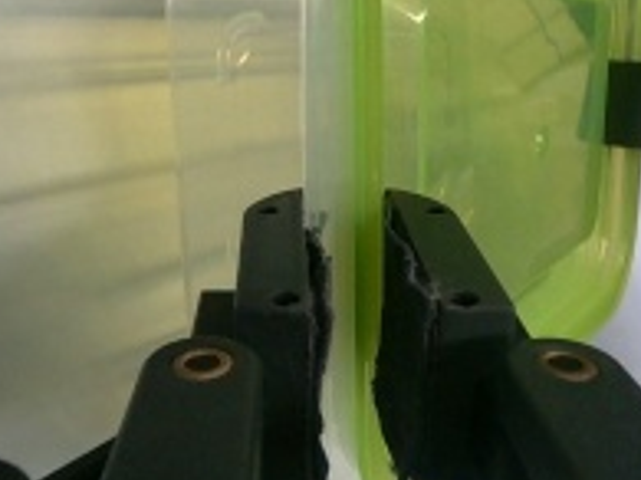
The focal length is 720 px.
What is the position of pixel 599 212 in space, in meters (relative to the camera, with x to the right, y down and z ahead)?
(0.089, -0.009, 0.236)

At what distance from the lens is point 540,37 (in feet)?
0.659

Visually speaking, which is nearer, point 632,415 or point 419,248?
point 632,415

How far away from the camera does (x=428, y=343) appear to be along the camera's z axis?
0.259 feet

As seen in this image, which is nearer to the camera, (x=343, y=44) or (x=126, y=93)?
(x=343, y=44)

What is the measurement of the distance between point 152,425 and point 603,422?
0.130ft

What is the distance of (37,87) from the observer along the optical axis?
0.157m

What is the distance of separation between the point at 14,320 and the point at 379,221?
8.7 centimetres

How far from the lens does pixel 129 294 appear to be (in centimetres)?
16.7

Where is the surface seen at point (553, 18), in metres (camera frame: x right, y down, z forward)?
(0.064, -0.062, 0.201)

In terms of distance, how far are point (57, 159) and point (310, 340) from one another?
0.106 metres

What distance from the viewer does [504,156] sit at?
0.695 feet

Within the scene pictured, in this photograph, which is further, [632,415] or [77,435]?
[77,435]

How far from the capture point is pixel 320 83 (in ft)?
0.308

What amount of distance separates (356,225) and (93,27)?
0.110m

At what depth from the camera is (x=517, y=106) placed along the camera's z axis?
0.674 feet

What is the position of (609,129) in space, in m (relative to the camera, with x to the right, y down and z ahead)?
(0.082, -0.031, 0.207)

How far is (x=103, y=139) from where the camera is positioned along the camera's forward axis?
17.1 centimetres

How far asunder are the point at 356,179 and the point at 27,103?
0.094 m

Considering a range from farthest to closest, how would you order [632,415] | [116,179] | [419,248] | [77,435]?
[116,179] > [77,435] > [419,248] > [632,415]

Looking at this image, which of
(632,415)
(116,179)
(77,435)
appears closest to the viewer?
(632,415)

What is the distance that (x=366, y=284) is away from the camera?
9.8 cm

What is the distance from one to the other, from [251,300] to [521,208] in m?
0.158
